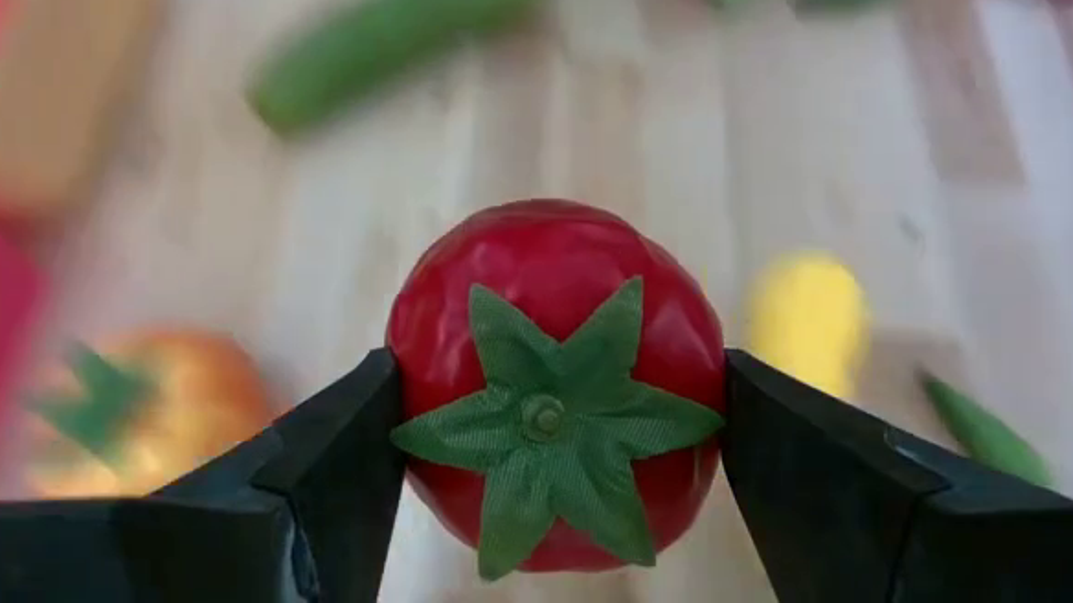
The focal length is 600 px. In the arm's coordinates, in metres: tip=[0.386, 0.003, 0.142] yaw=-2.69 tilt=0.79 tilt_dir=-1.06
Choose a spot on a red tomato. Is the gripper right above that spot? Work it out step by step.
Red tomato: pixel (553, 374)
Where the gripper would land: (562, 382)
Offset right in the picture ≈ -0.002 m
Offset up in the picture ≈ -0.004 m
Picture right, in the arm's axes = (cos(yaw), sin(yaw)) = (cos(-2.69), sin(-2.69)) = (-0.900, -0.436)
Picture up, in the arm's axes = (-sin(yaw), cos(yaw)) = (0.436, -0.900)
Move = offset right × picture right + offset up × picture up = -0.002 × (-0.900, -0.436) + (-0.004) × (0.436, -0.900) = (0.000, 0.004) m
Goal = tip + move = (0.386, 0.003) + (0.000, 0.004) = (0.386, 0.007) m
Length of the move = √(0.000² + 0.004²) = 0.004 m
Lined up (within 0.02 m)? 0.004 < 0.02, so yes
